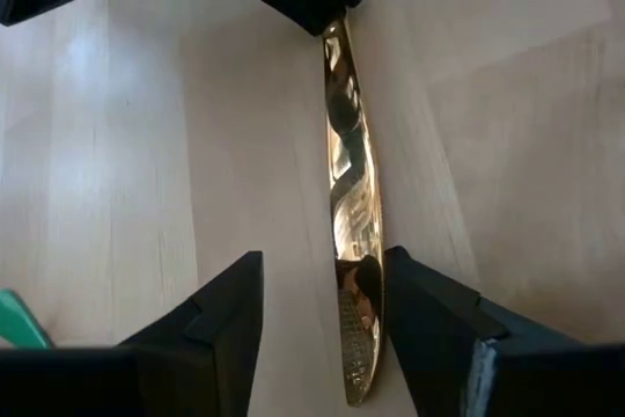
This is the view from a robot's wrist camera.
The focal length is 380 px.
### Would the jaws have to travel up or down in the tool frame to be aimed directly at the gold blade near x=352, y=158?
up

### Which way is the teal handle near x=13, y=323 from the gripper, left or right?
left

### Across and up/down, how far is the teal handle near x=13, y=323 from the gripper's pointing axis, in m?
left 0.142 metres, down 0.059 metres

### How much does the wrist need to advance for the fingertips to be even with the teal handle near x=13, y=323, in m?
about 0.052 metres

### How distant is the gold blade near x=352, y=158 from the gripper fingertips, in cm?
about 3.5 centimetres

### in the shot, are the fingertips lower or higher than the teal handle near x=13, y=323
higher

